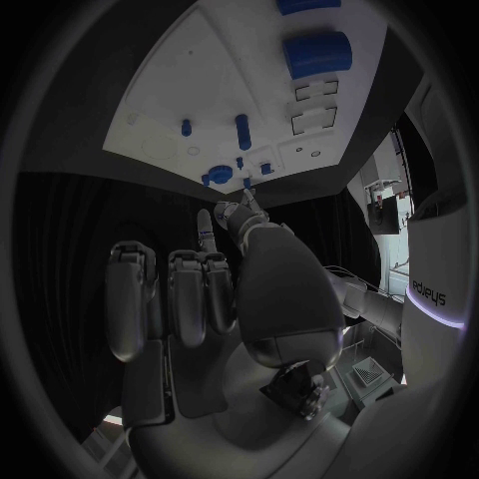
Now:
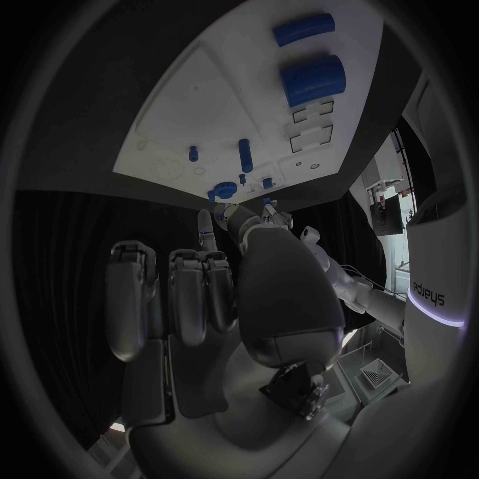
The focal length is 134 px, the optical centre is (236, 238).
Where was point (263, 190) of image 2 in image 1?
[261, 177]
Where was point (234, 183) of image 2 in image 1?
[230, 167]
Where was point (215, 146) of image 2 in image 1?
[210, 121]
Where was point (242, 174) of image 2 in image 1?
[240, 157]
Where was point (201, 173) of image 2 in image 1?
[195, 154]
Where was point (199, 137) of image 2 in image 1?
[193, 110]
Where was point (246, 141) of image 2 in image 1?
[244, 117]
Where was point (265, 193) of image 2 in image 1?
[263, 181]
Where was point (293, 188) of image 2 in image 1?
[292, 178]
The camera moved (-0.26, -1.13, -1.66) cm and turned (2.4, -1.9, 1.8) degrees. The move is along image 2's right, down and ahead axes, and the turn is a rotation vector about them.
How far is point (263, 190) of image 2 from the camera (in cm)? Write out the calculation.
Match in image 1: (261, 177)
Lens distortion: too large to triangulate
Estimated depth ≈ 40.2 cm
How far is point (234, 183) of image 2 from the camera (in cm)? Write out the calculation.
Match in image 1: (230, 167)
Lens distortion: too large to triangulate
Estimated depth ≈ 32.7 cm
